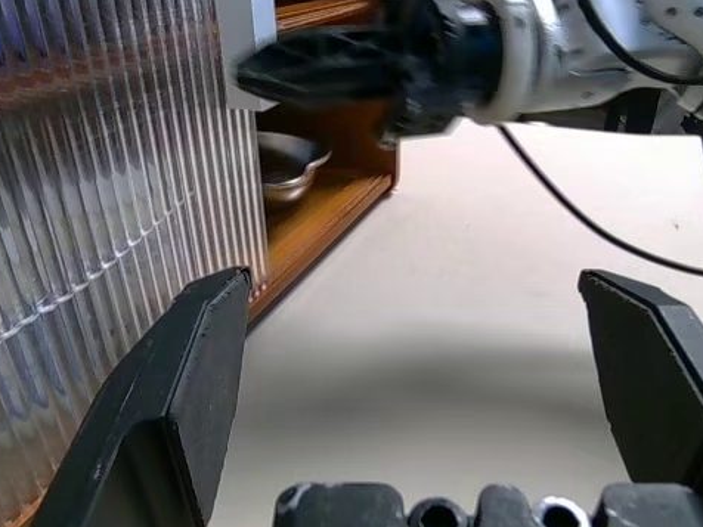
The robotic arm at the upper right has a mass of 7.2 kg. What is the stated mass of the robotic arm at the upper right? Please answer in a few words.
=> 7.2 kg
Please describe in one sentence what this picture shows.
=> The picture shows a robot gripper's two black fingers above a pale surface, with another robotic arm at the upper right and a wooden cabinet with a ribbed transparent panel and a metal bowl at the left.
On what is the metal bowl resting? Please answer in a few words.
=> On a wooden shelf.
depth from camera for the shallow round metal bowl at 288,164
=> Roughly 485 millimetres.
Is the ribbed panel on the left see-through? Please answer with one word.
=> Yes
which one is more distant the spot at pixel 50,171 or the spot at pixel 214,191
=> The spot at pixel 214,191.
